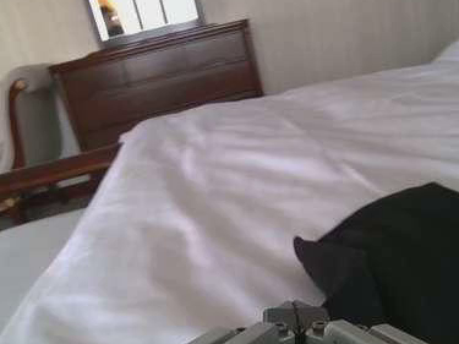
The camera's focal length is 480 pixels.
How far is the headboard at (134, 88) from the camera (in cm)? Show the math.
True size ~ 112.8 cm
Opposite edges: (66, 110), (252, 51)
Apparent size = sqrt((252 - 66)**2 + (110 - 51)**2) = 195 px
Depth = focal length * true size / apparent size = 480 * 112.8 / 195 = 277.7 cm
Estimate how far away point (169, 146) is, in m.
1.03
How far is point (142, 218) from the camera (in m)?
0.62
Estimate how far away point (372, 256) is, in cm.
38.7
